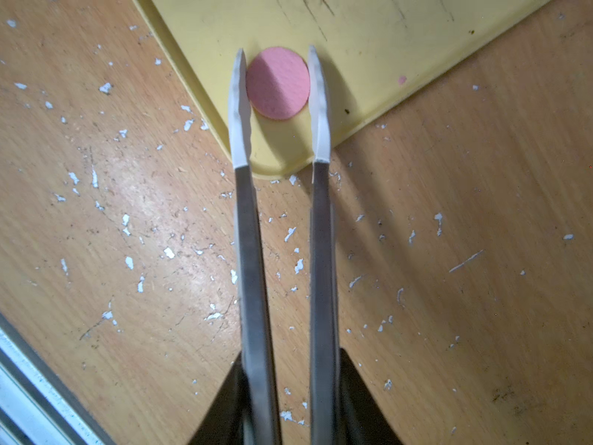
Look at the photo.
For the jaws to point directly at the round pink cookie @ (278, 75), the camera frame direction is up.
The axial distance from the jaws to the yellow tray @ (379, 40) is fourteen centimetres.
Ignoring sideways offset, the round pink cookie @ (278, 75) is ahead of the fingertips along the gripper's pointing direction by twelve centimetres.
